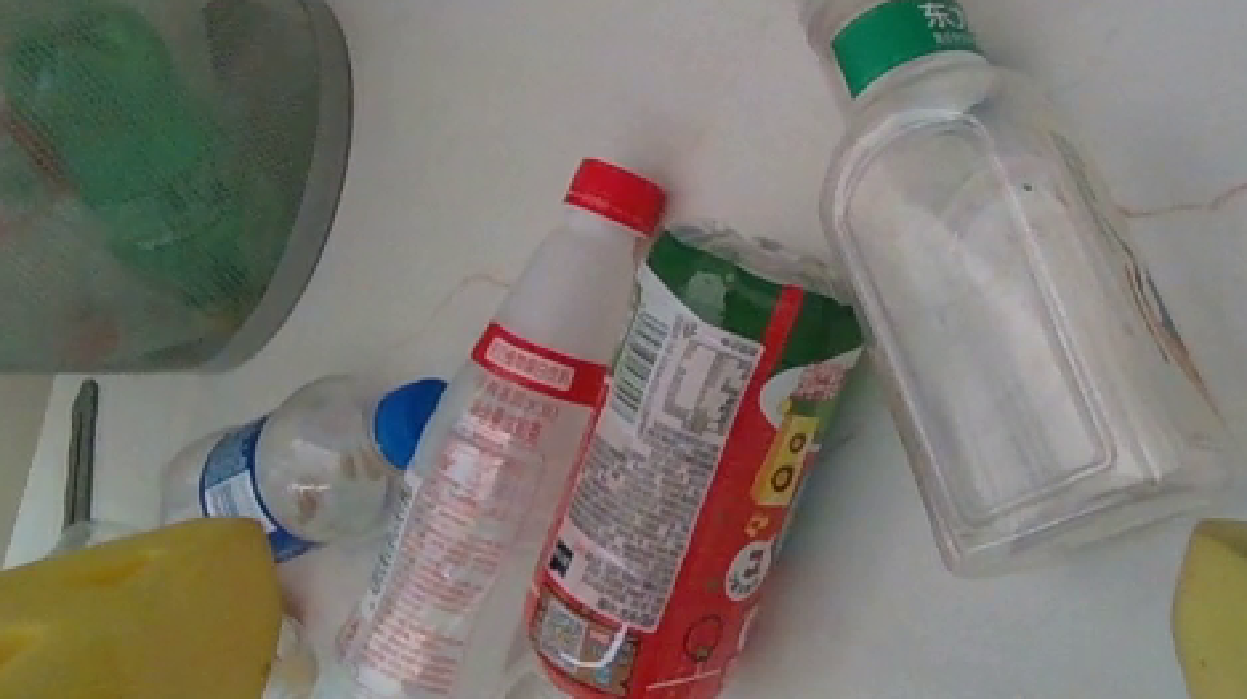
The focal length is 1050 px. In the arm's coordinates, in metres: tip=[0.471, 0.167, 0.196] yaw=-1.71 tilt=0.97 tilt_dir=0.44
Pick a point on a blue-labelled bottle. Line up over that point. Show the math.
Blue-labelled bottle: at (307, 466)
Spot straight below the gripper: (1230, 541)
Gap right in the image ≈ -0.296 m
Gap up in the image ≈ 0.020 m
Image right, in the arm's axes = (cos(yaw), sin(yaw)) = (cos(-1.71), sin(-1.71)) = (-0.139, -0.990)
Image up, in the arm's axes = (-sin(yaw), cos(yaw)) = (0.990, -0.139)
Move = gap right × image right + gap up × image up = -0.296 × (-0.139, -0.990) + 0.020 × (0.990, -0.139) = (0.061, 0.290) m
New position = tip + move = (0.471, 0.167) + (0.061, 0.290) = (0.532, 0.457) m
Distance to move = √(0.061² + 0.290²) = 0.296 m
Lined up to begin with (within 0.02 m)? 0.296 ≥ 0.02, so no
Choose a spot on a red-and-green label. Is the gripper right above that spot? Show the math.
Red-and-green label: at (713, 479)
Spot straight below the gripper: (1230, 541)
Gap right in the image ≈ -0.104 m
Gap up in the image ≈ 0.014 m
Image right, in the arm's axes = (cos(yaw), sin(yaw)) = (cos(-1.71), sin(-1.71)) = (-0.139, -0.990)
Image up, in the arm's axes = (-sin(yaw), cos(yaw)) = (0.990, -0.139)
Move = gap right × image right + gap up × image up = -0.104 × (-0.139, -0.990) + 0.014 × (0.990, -0.139) = (0.028, 0.101) m
New position = tip + move = (0.471, 0.167) + (0.028, 0.101) = (0.499, 0.268) m
Distance to move = √(0.028² + 0.101²) = 0.105 m
Lined up (within 0.02 m)? 0.105 ≥ 0.02, so no
